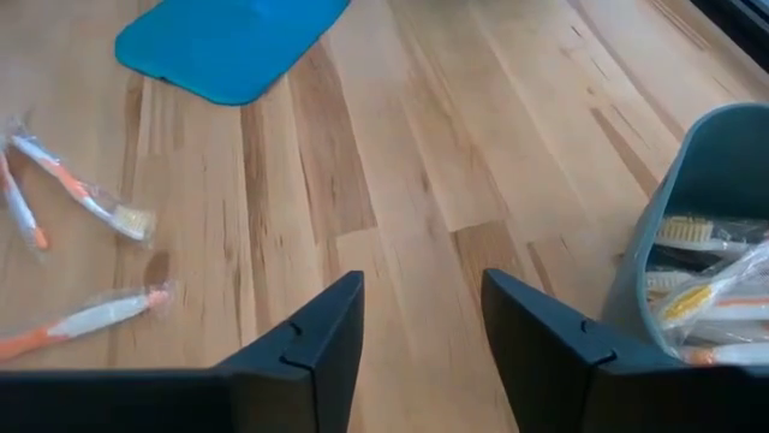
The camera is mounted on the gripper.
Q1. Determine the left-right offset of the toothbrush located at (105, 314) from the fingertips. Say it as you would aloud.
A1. left nineteen centimetres

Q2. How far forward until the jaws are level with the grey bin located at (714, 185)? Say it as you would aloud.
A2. twelve centimetres

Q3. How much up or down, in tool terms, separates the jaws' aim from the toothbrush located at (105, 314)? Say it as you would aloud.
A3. down nine centimetres

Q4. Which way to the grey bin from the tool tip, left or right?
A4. right

